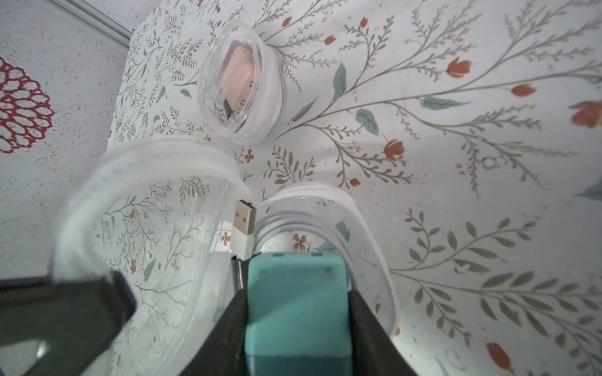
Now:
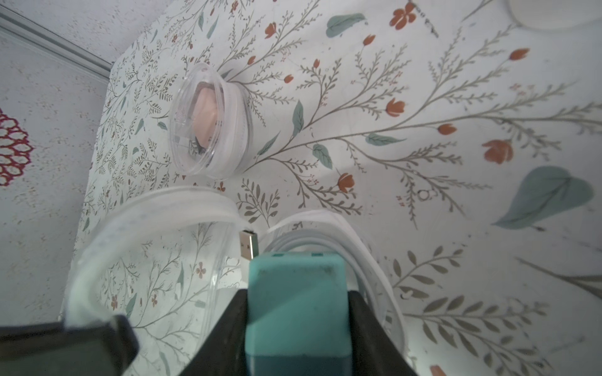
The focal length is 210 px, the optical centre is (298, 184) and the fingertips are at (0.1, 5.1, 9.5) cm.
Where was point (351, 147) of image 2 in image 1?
[403, 111]
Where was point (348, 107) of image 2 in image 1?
[400, 69]
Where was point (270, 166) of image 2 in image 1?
[306, 133]
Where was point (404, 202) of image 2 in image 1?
[465, 170]
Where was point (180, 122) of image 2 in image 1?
[209, 84]
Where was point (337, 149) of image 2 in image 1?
[385, 114]
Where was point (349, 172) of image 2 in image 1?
[399, 138]
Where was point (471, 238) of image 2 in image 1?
[548, 210]
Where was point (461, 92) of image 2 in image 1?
[545, 48]
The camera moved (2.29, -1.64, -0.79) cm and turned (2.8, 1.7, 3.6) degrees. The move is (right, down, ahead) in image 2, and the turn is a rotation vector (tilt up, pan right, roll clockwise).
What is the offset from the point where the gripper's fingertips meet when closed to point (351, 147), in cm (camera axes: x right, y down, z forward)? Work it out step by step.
Match in image 1: (403, 111)
Lens distortion: small
Without the rotation = (403, 111) rotated by (-2.8, -1.7, -3.6) degrees = (389, 117)
Shift in x = 389 - 351 = 38 px
Pixels from centre = 389 - 298 = 91 px
Depth = (focal length * move right - pixels from centre * move ahead) / shift = (210 * 2.29 - 91 * (-0.79)) / 38 = (480.9 - (-71.89)) / 38 = 552.79 / 38 = 14.5 cm
Right of the camera ≈ 3.7 cm
Down from the camera ≈ -2.4 cm
Offset = (right, down, depth) - fingertips = (3.7, -2.4, 14.5) - (0.1, 5.1, 9.5) = (3.6, -7.5, 5.0) cm
Between the fingers? no
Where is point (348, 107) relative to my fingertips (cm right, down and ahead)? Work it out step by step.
Match in image 1: (400, 69)
Lens distortion: small
Without the rotation = (400, 69) rotated by (-2.8, -1.7, -3.6) degrees = (383, 78)
Shift in x = 383 - 348 = 35 px
Pixels from centre = 383 - 298 = 85 px
Depth = (focal length * move right - pixels from centre * move ahead) / shift = (210 * 2.29 - 85 * (-0.79)) / 35 = (480.9 - (-67.15)) / 35 = 548.05 / 35 = 15.7 cm
Right of the camera ≈ 3.7 cm
Down from the camera ≈ -5.3 cm
Offset = (right, down, depth) - fingertips = (3.7, -5.3, 15.7) - (0.1, 5.1, 9.5) = (3.6, -10.4, 6.2) cm
Between the fingers? no
